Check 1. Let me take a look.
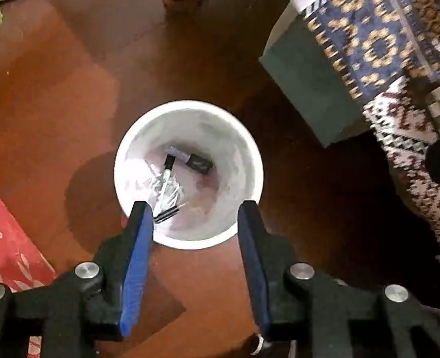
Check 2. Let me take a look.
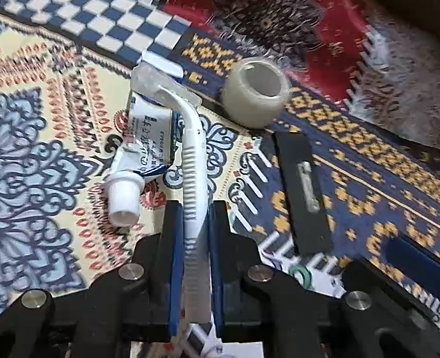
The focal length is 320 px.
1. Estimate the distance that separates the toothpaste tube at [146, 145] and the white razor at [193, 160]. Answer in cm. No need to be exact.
3 centimeters.
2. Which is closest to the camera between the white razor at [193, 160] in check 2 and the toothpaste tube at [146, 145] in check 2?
The white razor.
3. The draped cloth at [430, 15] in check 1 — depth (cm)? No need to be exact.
25 centimeters.
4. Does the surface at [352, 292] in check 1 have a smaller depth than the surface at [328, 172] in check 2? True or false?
True.
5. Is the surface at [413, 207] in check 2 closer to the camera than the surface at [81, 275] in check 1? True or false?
False.
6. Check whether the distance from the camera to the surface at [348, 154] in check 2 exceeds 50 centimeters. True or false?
False.
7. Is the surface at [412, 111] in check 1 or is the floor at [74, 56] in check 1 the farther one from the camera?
The floor at [74, 56] in check 1.
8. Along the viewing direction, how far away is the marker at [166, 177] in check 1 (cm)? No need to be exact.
53 centimeters.
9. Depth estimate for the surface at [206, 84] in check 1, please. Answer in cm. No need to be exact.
61 centimeters.
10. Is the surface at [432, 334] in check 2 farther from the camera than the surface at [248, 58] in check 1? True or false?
False.
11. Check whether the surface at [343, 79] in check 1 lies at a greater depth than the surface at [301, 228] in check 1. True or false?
False.
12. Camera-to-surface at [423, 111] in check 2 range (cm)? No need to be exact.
27 centimeters.
